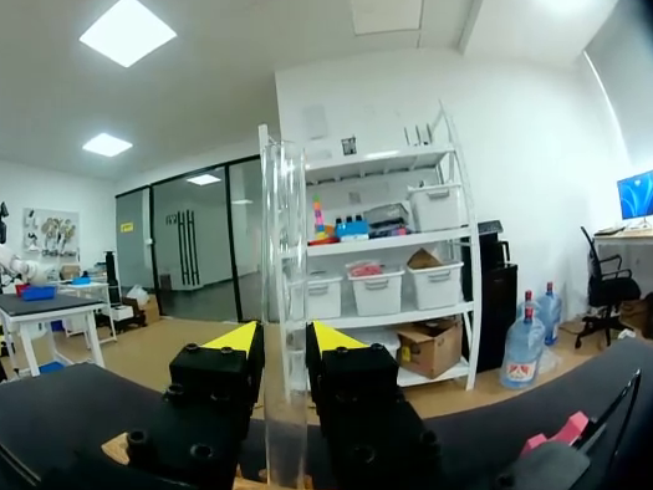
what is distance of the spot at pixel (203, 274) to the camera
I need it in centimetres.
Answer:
352.7 centimetres.
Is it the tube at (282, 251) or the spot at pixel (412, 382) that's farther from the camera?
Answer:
The spot at pixel (412, 382).
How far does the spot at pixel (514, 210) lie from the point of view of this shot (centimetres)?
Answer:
170.0 centimetres.
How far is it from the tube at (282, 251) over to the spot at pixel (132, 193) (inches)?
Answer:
202.1 inches.
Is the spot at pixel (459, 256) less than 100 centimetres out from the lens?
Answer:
No.
